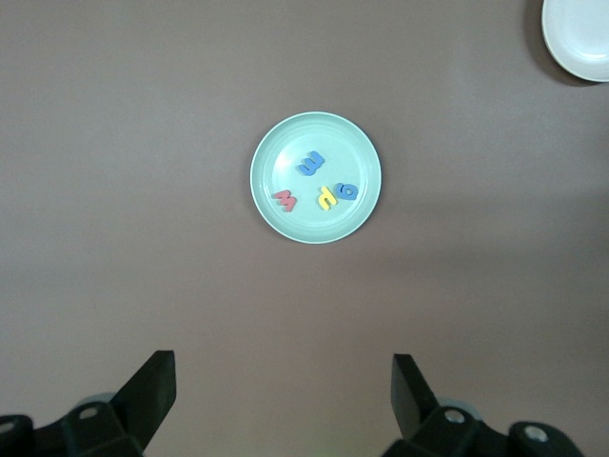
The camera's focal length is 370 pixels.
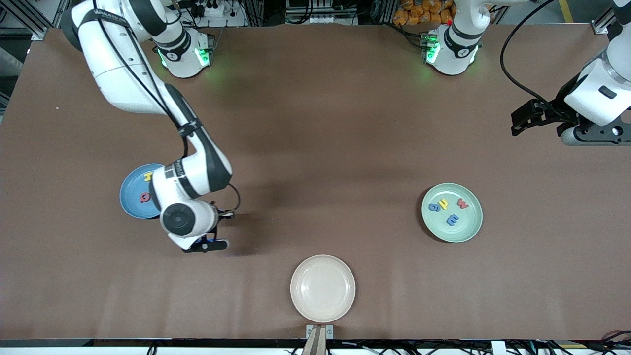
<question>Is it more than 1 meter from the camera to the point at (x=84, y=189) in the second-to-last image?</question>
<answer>no</answer>
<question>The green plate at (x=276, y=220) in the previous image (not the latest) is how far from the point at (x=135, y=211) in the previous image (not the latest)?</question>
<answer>about 0.233 meters</answer>
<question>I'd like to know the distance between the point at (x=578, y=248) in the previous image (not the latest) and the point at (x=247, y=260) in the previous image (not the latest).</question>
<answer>about 0.545 meters</answer>
